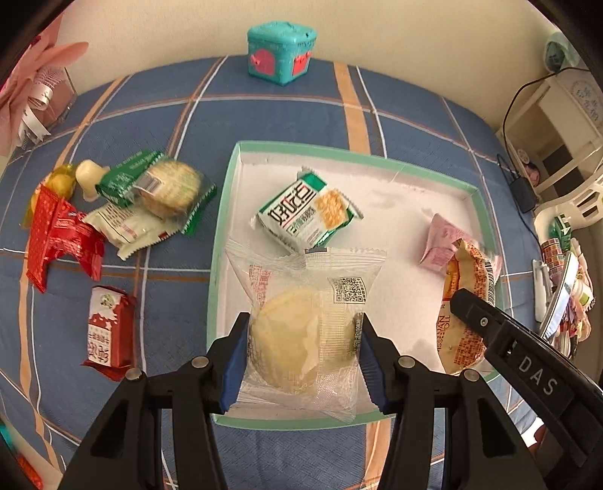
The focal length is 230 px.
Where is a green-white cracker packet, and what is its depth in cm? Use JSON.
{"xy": [307, 214], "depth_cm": 17.7}
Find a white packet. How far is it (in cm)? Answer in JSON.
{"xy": [124, 225], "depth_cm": 15.1}
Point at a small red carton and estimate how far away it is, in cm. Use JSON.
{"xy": [109, 332], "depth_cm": 13.1}
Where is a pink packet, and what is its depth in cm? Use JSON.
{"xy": [439, 242], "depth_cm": 19.4}
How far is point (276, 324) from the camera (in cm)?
9.5
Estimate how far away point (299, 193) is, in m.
0.180
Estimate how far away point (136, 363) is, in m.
0.148
